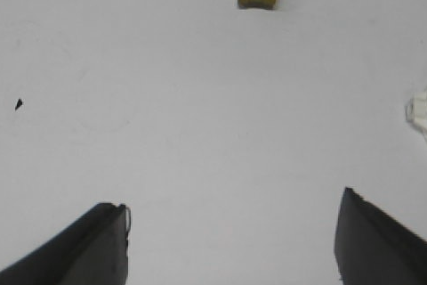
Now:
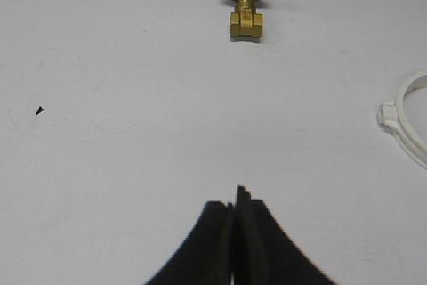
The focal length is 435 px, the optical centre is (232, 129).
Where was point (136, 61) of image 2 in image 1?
[128, 36]
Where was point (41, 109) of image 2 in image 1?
[20, 102]
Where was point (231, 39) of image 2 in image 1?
[240, 6]
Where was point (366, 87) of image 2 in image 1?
[395, 70]
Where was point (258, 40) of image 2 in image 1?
[271, 7]
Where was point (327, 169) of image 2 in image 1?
[344, 178]
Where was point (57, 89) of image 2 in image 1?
[38, 75]
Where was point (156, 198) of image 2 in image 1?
[152, 213]
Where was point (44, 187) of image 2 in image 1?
[30, 201]
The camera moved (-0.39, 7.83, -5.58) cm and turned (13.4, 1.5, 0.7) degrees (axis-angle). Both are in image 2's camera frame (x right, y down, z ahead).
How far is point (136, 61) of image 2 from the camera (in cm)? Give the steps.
In image 1: (128, 36)
Lens distortion: small
Without the rotation = (128, 36) rotated by (-13.4, -1.5, -0.7) degrees = (118, 140)
Disparity in y = 140 - 61 = 79 px
Pixels from centre = 140 - 129 = 11 px
Depth = (focal length · move down - pixels from centre · move ahead) / disparity = (435 · 7.83 - 11 · (-5.58)) / 79 = (3406.05 - (-61.38)) / 79 = 3467.43 / 79 = 43.9 cm
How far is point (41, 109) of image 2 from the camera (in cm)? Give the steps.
In image 1: (20, 102)
Lens distortion: small
Without the rotation = (20, 102) rotated by (-13.4, -1.5, -0.7) degrees = (3, 208)
Disparity in y = 208 - 109 = 99 px
Pixels from centre = 208 - 129 = 79 px
Depth = (focal length · move down - pixels from centre · move ahead) / disparity = (435 · 7.83 - 79 · (-5.58)) / 99 = (3406.05 - (-440.82)) / 99 = 3846.87 / 99 = 38.9 cm
